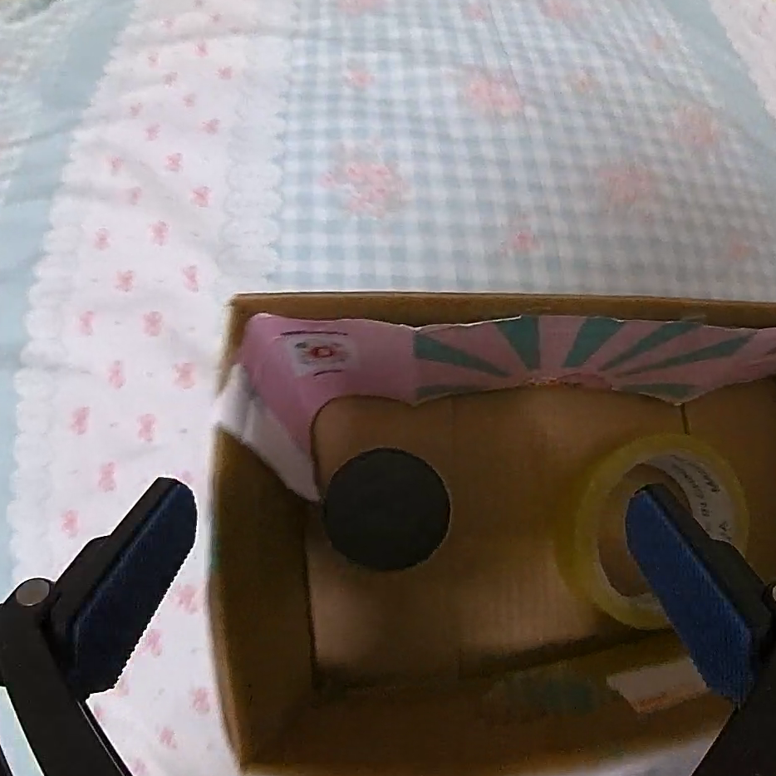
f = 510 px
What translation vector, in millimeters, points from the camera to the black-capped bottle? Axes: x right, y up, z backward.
(-9, -62, -197)
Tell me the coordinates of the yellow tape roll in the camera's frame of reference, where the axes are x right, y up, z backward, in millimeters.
(85, -77, -215)
